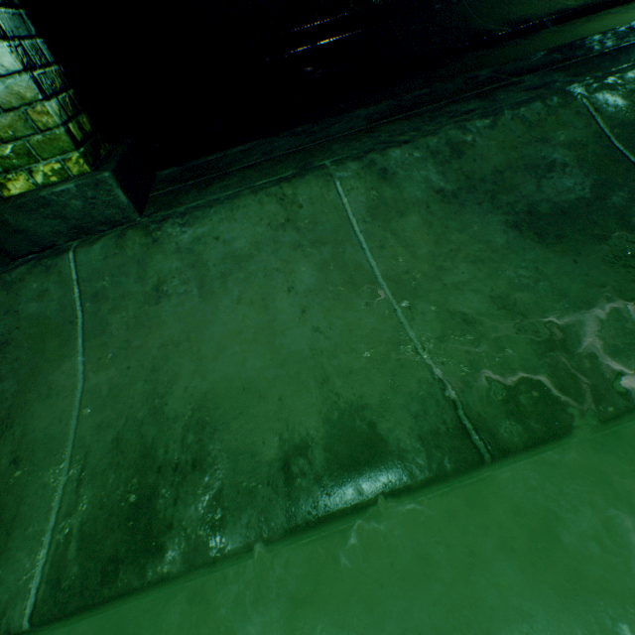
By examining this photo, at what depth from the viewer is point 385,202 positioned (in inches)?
56.3

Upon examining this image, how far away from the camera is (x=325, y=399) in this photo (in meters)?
1.04

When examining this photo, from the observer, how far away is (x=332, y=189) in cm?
146

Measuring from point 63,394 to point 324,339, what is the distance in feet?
3.39

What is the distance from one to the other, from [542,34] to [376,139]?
16.7 ft

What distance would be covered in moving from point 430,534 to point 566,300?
2.93 ft

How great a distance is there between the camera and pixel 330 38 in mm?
5160

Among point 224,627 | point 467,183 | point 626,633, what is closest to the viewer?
point 626,633

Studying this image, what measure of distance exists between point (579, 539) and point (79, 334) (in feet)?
5.89

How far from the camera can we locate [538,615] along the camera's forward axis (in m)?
0.71

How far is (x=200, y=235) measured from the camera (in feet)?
4.70

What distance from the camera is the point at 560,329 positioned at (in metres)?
1.04

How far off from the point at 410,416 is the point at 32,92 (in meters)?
1.82

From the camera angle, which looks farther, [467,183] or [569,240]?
[467,183]

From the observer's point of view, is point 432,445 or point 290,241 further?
point 290,241

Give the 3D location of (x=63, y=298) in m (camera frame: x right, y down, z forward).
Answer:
(-1.11, -0.08, 1.39)

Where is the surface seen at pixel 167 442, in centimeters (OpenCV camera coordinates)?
(-50, 41, 105)

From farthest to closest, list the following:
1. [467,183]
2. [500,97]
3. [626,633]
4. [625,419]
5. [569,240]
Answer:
[500,97] → [467,183] → [569,240] → [625,419] → [626,633]

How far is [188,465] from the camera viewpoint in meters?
0.98

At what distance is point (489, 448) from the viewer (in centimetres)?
86

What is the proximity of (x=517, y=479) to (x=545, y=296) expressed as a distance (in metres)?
0.63

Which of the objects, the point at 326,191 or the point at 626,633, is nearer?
the point at 626,633

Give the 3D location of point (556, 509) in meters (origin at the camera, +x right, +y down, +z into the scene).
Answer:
(0.63, 0.51, 0.84)
